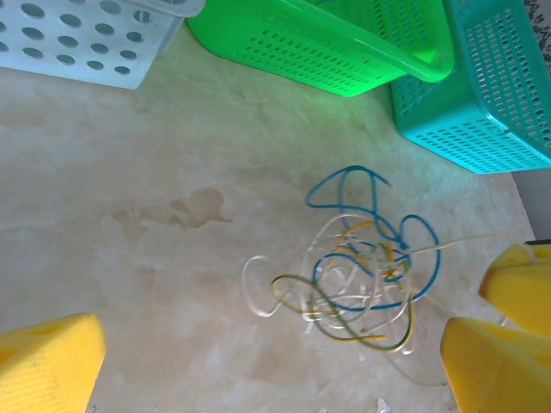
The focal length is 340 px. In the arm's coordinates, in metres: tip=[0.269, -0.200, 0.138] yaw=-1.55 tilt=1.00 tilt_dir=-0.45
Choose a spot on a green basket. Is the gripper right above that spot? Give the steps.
Green basket: at (291, 49)
Where the gripper would land: (142, 339)
Error right in the picture ≈ 0.064 m
Error up in the picture ≈ 0.208 m
Picture right, in the arm's axes = (cos(yaw), sin(yaw)) = (cos(-1.55), sin(-1.55)) = (0.021, -1.000)
Picture up, in the arm's axes = (-sin(yaw), cos(yaw)) = (1.000, 0.021)
Move = error right × picture right + error up × picture up = 0.064 × (0.021, -1.000) + 0.208 × (1.000, 0.021) = (0.209, -0.060) m
New position = tip + move = (0.269, -0.200) + (0.209, -0.060) = (0.478, -0.260) m
Distance to move = √(0.209² + (-0.060)²) = 0.217 m
Lined up (within 0.02 m)? 0.217 ≥ 0.02, so no
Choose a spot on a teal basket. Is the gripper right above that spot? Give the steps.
Teal basket: at (485, 118)
Where the gripper would land: (142, 339)
Error right in the picture ≈ 0.264 m
Error up in the picture ≈ 0.205 m
Picture right, in the arm's axes = (cos(yaw), sin(yaw)) = (cos(-1.55), sin(-1.55)) = (0.021, -1.000)
Picture up, in the arm's axes = (-sin(yaw), cos(yaw)) = (1.000, 0.021)
Move = error right × picture right + error up × picture up = 0.264 × (0.021, -1.000) + 0.205 × (1.000, 0.021) = (0.211, -0.260) m
New position = tip + move = (0.269, -0.200) + (0.211, -0.260) = (0.480, -0.460) m
Distance to move = √(0.211² + (-0.260)²) = 0.335 m
Lined up (within 0.02 m)? 0.335 ≥ 0.02, so no
